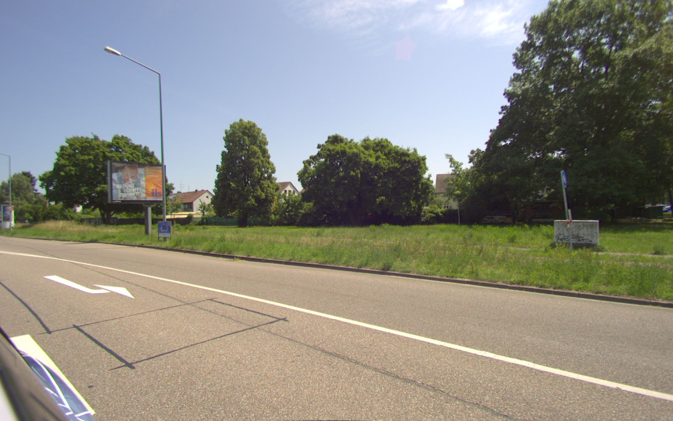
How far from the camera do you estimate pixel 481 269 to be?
8461 millimetres

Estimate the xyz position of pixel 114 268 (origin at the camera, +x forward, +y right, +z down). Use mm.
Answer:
(11463, -7101, 1885)

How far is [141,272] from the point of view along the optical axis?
10317 millimetres

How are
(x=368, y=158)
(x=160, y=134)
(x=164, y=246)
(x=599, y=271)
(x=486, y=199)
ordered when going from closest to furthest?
1. (x=599, y=271)
2. (x=164, y=246)
3. (x=160, y=134)
4. (x=368, y=158)
5. (x=486, y=199)

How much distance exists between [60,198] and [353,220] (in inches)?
1905

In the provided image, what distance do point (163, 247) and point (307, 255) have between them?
936cm

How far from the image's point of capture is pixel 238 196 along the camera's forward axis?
1850 inches

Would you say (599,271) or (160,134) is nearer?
(599,271)

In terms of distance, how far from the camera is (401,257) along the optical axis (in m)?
10.6

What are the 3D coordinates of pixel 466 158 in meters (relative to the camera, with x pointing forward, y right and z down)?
(34.52, 13.32, -4.87)

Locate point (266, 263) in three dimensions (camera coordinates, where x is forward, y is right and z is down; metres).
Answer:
(12.21, -2.25, 1.83)

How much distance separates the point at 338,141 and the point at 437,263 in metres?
34.5

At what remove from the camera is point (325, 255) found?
39.5 ft

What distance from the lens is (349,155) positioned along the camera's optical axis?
119 ft

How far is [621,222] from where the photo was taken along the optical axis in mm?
38200

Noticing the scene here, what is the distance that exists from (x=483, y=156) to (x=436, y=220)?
14494 millimetres

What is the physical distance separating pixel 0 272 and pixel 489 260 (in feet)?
48.3

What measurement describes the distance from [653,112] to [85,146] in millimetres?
67793

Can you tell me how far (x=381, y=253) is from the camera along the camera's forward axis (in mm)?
11211

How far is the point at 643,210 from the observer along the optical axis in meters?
42.4

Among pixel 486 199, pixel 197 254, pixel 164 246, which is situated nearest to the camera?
pixel 197 254

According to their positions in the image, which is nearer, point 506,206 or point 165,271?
point 165,271

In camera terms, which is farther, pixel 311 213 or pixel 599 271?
pixel 311 213
